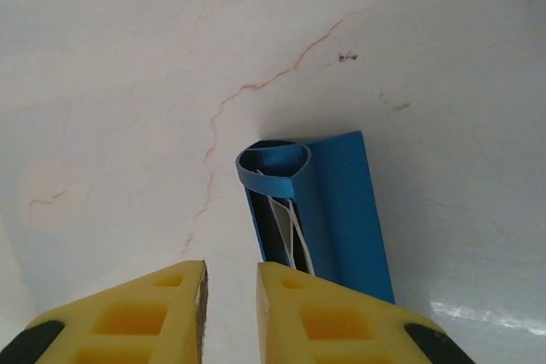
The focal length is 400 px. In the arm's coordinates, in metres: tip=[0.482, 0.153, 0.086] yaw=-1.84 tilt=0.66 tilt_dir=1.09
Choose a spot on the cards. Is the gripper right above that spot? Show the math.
Cards: at (283, 225)
Spot straight below the gripper: (300, 218)
Offset right in the image: about -0.006 m
Offset up in the image: about -0.006 m
Image right, in the arm's axes = (cos(yaw), sin(yaw)) = (cos(-1.84), sin(-1.84)) = (-0.266, -0.964)
Image up, in the arm's axes = (-sin(yaw), cos(yaw)) = (0.964, -0.266)
Move = offset right * image right + offset up * image up = -0.006 * (-0.266, -0.964) + (-0.006) * (0.964, -0.266) = (-0.004, 0.007) m
New position = tip + move = (0.482, 0.153) + (-0.004, 0.007) = (0.478, 0.160) m
Length of the move = sqrt((-0.004)^2 + 0.007^2) = 0.008 m
Lined up (within 0.02 m)? 0.008 < 0.02, so yes
